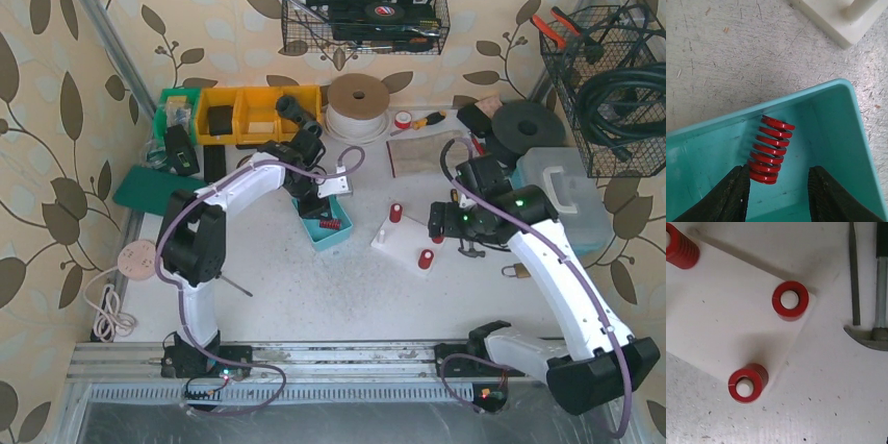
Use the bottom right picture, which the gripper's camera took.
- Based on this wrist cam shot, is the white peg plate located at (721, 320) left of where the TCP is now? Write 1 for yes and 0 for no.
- 1
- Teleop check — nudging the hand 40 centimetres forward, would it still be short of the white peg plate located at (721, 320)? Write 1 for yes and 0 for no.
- 0
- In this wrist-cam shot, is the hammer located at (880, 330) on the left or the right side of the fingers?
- right
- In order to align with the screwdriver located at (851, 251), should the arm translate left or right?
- right
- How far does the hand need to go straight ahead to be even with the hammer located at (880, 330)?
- 16.8 centimetres
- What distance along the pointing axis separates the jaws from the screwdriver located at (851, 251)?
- 21.2 centimetres
